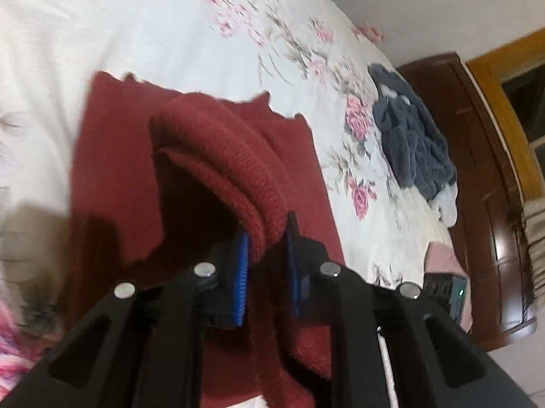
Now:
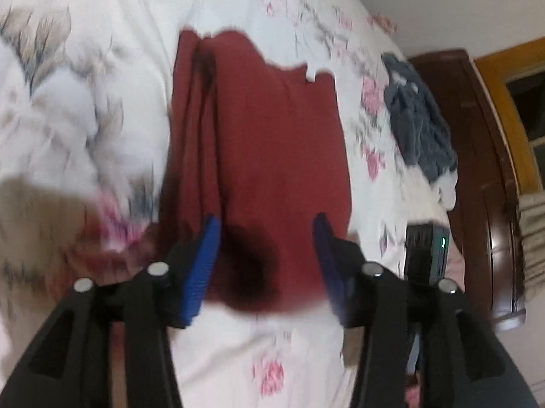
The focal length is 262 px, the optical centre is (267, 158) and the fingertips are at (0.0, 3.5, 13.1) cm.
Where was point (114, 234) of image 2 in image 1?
[12, 347]
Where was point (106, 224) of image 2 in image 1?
[1, 338]
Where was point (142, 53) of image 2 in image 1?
[32, 116]
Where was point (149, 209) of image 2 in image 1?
[48, 319]
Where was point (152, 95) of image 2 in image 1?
[43, 170]
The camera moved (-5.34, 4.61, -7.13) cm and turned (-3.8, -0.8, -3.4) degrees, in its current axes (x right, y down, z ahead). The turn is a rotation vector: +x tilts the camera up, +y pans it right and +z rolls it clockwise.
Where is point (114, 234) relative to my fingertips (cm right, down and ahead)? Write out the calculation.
Same point in image 1: (12, 347)
Lens distortion: too large to triangulate
Depth by eye ≈ 13.6 cm
Right of the camera ≈ -9.4 cm
Down from the camera ≈ 4.7 cm
Offset = (right, down, depth) − fingertips = (-9.4, 4.7, 13.6) − (0.0, 3.5, 13.1) = (-9.4, 1.2, 0.5) cm
Between the fingers? no
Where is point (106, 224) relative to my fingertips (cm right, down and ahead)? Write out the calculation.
Same point in image 1: (1, 338)
Lens distortion: too large to triangulate
Depth by eye ≈ 13.3 cm
Right of the camera ≈ -9.8 cm
Down from the camera ≈ 4.0 cm
Offset = (right, down, depth) − fingertips = (-9.8, 4.0, 13.3) − (0.0, 3.5, 13.1) = (-9.8, 0.5, 0.2) cm
Between the fingers? no
